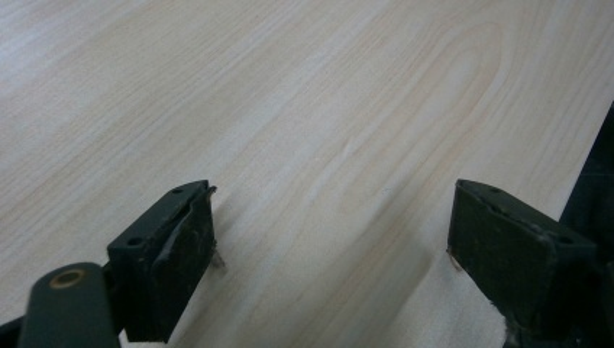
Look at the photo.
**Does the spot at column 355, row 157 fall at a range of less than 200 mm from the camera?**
yes

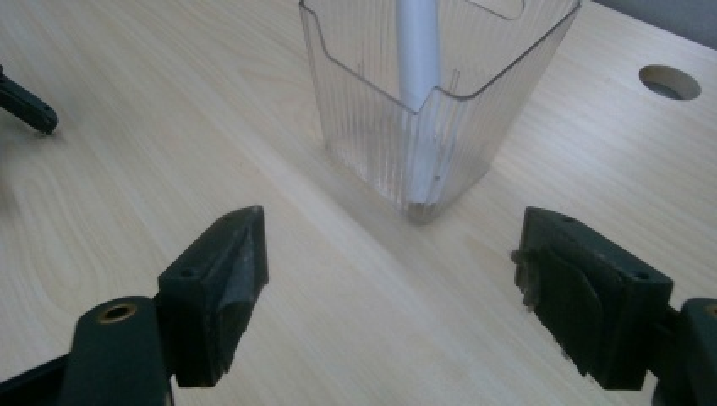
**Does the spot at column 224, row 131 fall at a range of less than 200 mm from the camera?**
no

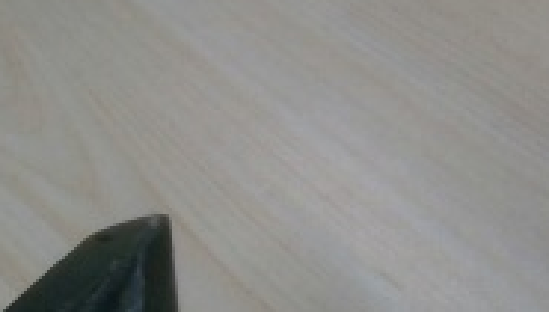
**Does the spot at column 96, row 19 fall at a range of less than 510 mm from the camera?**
yes

